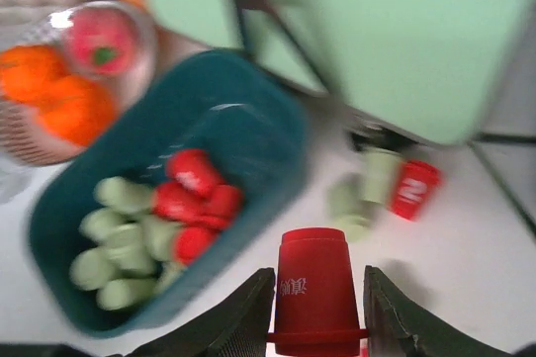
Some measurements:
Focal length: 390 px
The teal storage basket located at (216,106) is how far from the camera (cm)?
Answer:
38.6 cm.
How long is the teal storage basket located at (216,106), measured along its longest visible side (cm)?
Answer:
24.2 cm.
